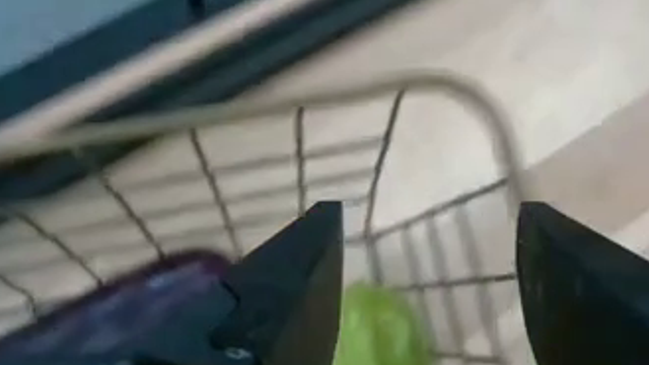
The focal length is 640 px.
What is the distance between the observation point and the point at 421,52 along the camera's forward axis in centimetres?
30.8

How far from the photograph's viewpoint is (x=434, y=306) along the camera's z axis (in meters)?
0.288

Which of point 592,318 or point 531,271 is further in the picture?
point 531,271

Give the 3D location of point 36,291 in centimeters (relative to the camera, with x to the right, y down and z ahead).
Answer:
(-11.9, 4.4, 28.1)

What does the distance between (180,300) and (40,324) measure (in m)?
0.052

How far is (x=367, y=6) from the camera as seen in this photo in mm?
295

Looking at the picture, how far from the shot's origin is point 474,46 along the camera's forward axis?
12.16 inches

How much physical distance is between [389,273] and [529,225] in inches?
7.77

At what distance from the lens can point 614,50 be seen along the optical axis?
0.311m

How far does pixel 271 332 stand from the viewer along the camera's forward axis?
6.8 cm

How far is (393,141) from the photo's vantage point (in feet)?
0.984

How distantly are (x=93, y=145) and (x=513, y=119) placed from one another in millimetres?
194

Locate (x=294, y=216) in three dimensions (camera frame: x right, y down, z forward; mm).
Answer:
(-13, 14, 293)

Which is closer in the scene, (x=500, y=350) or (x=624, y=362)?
(x=624, y=362)

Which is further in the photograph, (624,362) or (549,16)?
(549,16)

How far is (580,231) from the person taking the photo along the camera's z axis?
8.9 centimetres

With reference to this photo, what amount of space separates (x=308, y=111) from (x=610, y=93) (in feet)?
0.496

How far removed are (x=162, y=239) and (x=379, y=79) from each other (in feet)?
0.402

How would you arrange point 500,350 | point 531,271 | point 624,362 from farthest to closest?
point 500,350, point 531,271, point 624,362

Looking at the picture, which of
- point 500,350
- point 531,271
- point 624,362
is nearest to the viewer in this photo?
point 624,362

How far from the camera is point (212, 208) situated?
0.955ft

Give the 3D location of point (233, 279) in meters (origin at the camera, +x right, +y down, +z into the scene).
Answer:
(-0.011, 0.011, 0.079)

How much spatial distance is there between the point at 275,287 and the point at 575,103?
0.882 ft
